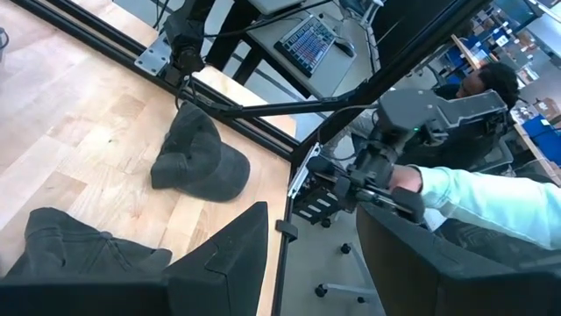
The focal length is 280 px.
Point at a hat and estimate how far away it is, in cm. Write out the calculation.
Position in the image: (199, 167)
Edges: (164, 142), (247, 179)
Span in pixels = sqrt((247 - 164)**2 + (179 - 142)**2) = 91 px
True span ~ 18.5 cm
Distance = focal length * true span / span in pixels = 280 * 18.5 / 91 = 56.9 cm
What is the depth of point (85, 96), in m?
0.538
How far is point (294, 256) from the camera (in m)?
1.719
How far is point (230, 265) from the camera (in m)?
0.062
